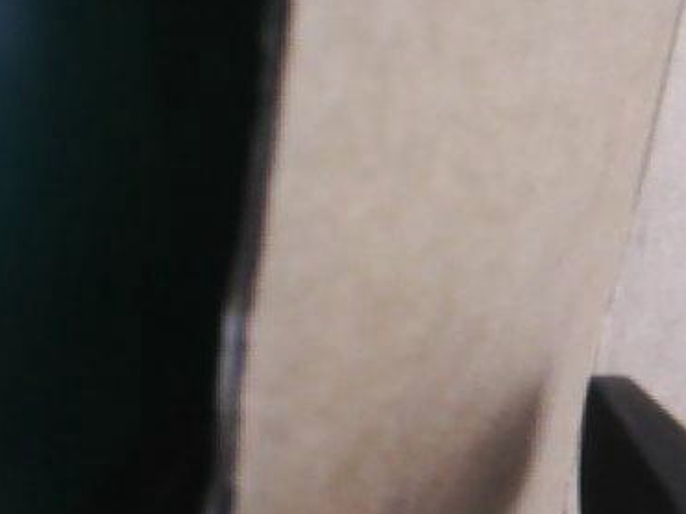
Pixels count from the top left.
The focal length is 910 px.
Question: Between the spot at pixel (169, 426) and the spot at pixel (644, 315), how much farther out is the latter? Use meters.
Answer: 0.05 m, approximately.

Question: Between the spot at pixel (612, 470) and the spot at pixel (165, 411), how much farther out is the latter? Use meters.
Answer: 0.02 m, approximately.

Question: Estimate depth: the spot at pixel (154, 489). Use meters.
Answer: Estimated at 0.09 m.

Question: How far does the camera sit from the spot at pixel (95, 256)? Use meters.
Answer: That's 0.11 m.

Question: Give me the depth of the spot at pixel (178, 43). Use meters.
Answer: 0.11 m.

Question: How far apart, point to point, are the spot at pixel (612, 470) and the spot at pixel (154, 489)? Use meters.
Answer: Roughly 0.05 m in a straight line.

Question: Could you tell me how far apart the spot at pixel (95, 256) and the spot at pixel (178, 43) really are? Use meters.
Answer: roughly 0.03 m

